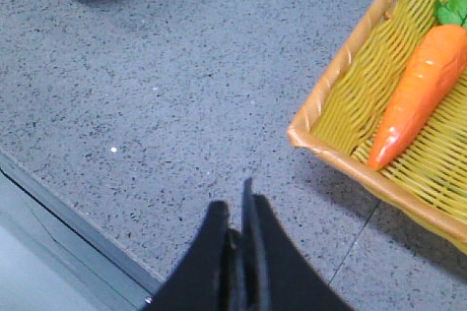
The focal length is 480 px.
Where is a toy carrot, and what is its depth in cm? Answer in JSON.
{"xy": [437, 61], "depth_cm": 35.9}
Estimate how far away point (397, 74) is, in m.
0.375
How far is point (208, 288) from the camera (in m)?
0.076
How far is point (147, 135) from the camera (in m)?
0.367
